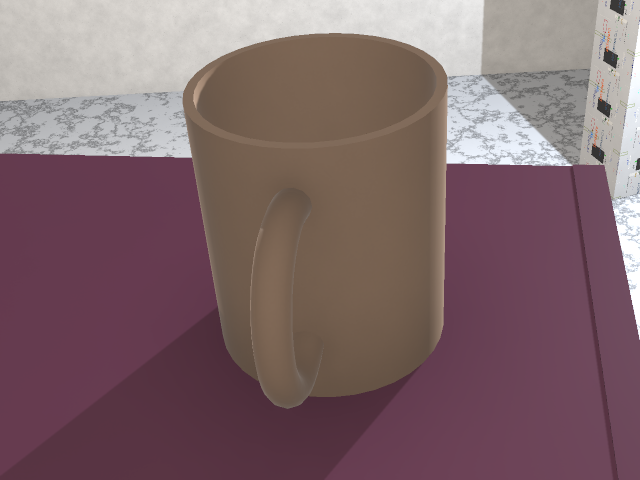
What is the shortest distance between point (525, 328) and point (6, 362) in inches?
6.64

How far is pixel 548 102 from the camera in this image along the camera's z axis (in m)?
3.326

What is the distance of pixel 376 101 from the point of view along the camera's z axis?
0.907 feet

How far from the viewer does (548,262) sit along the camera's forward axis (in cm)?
30.8

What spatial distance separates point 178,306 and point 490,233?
0.386 feet

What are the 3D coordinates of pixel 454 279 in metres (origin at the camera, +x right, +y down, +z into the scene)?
(0.047, 0.014, 0.303)

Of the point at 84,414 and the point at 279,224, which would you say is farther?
the point at 84,414

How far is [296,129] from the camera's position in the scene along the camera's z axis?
287mm

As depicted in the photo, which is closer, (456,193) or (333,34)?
(333,34)

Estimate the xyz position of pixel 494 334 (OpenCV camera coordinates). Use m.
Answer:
(0.056, 0.030, 0.279)

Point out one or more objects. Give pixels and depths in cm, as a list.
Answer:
- mug [342,198]: 22.1 cm

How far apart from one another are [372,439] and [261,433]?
0.105ft

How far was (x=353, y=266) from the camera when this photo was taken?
234mm

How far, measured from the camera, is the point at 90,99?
11.899 feet

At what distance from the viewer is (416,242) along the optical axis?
0.241m

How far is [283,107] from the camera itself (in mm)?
281

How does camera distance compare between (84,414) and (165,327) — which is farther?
(165,327)

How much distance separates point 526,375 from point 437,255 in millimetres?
46
